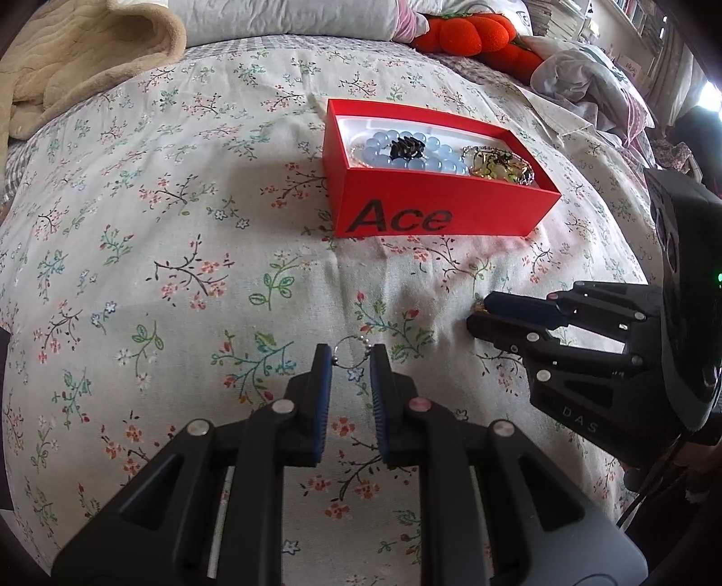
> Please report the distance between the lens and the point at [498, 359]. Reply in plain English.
Its depth is about 14.8 cm.
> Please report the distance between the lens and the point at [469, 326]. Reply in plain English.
Its depth is about 15.5 cm.
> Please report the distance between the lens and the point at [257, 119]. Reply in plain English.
Its depth is about 27.4 cm.
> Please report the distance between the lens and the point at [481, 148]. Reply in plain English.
Its depth is about 19.6 cm.
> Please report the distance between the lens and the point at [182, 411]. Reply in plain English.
Its depth is about 11.5 cm.
